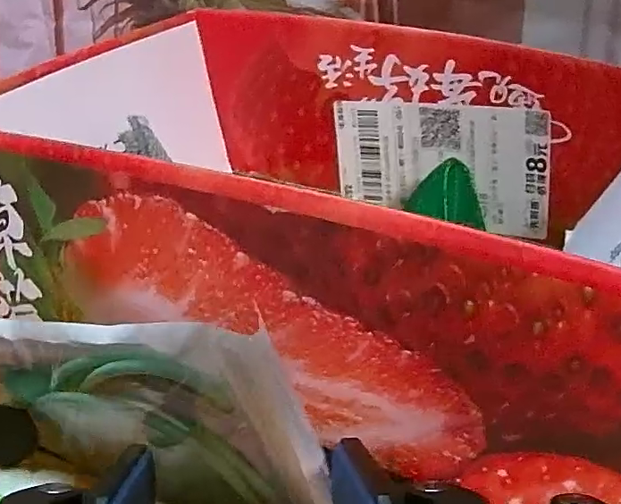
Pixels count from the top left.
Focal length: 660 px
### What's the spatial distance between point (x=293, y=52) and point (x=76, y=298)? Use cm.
About 23.2 centimetres

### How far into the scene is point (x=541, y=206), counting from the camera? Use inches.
About 15.0 inches

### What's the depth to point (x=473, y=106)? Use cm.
About 37.5 centimetres

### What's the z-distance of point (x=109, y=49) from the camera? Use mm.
About 363 millimetres

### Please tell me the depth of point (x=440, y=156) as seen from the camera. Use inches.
About 15.6 inches

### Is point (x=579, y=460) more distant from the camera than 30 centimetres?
No

